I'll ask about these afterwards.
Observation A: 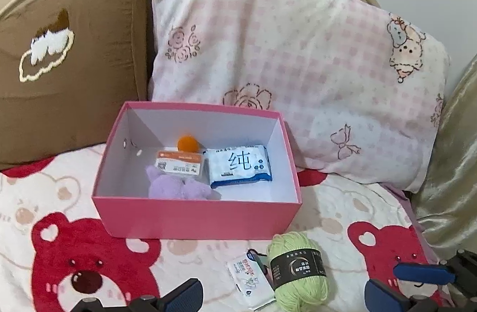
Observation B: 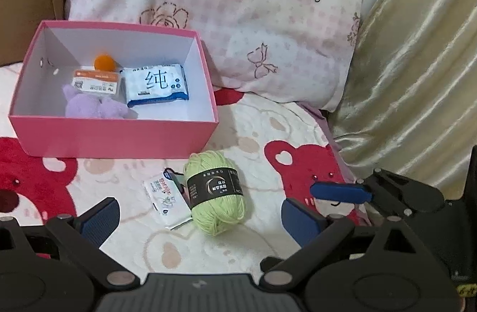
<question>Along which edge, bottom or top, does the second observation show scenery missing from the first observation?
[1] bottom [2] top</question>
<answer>[1] bottom</answer>
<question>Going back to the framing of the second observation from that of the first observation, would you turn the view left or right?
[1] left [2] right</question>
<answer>[2] right</answer>
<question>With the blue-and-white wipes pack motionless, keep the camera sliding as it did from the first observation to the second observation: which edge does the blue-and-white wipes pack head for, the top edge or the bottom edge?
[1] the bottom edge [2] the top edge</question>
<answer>[2] the top edge</answer>
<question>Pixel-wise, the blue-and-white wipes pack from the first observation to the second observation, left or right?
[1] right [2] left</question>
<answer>[2] left</answer>
